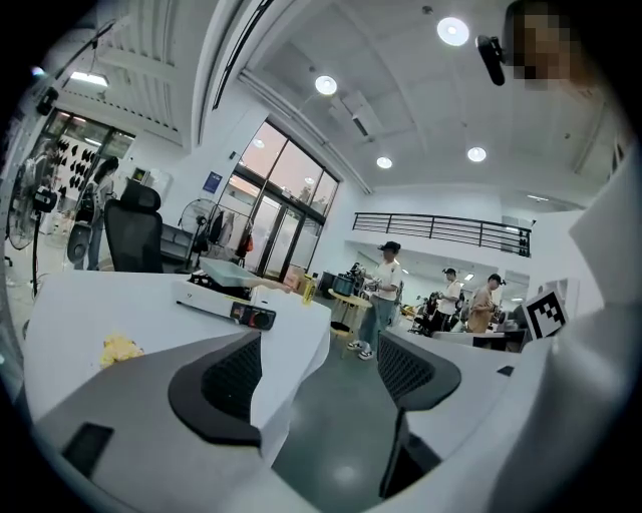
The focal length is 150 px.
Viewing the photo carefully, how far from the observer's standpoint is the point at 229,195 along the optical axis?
11.077 feet

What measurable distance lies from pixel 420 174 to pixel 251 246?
6.096 meters

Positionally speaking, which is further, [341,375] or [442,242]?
[442,242]

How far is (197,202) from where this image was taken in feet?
8.752

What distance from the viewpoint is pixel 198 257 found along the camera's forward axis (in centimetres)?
285.5

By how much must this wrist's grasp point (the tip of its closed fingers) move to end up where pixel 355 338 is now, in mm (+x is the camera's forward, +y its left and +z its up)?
(2357, -596, -1422)

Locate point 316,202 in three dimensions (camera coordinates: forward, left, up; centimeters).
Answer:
(540.3, 19.3, 195.7)

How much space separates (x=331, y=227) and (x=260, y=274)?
306.6 centimetres

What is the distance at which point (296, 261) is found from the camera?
16.982 ft

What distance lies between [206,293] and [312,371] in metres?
0.514

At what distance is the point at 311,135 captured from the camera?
4130 mm

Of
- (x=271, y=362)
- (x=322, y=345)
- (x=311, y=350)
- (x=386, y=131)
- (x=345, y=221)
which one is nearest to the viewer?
(x=271, y=362)

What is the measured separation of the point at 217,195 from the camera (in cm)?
296.8

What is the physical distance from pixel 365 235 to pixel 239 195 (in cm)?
445.9

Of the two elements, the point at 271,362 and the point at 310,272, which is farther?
the point at 310,272

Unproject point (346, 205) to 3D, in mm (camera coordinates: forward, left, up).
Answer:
(6032, -1027, 2066)

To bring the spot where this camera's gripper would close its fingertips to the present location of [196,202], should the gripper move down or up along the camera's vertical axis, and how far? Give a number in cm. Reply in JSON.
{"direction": "up", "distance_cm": 121.3}

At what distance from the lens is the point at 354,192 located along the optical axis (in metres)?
6.215

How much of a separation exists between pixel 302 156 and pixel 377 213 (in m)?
3.517

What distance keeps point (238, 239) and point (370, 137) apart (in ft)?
17.255

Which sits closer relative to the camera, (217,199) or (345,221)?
(217,199)

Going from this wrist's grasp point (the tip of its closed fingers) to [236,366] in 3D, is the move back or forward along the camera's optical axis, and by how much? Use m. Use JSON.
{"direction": "back", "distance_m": 0.042}

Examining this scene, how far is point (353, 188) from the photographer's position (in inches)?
240.65

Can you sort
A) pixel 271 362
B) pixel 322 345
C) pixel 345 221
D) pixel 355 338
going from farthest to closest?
pixel 345 221 > pixel 355 338 > pixel 322 345 > pixel 271 362

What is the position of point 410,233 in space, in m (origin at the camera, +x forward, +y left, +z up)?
(4.658, -3.008, 0.737)

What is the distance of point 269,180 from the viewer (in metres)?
4.000

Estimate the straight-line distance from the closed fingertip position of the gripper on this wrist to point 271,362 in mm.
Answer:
329
